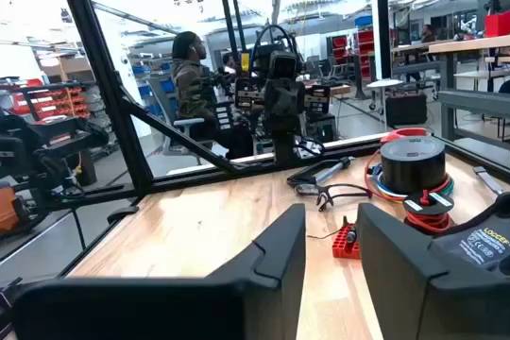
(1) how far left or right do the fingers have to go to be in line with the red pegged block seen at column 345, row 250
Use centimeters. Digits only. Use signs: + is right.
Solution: 4.6
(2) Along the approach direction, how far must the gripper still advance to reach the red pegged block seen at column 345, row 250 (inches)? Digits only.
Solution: 9.2
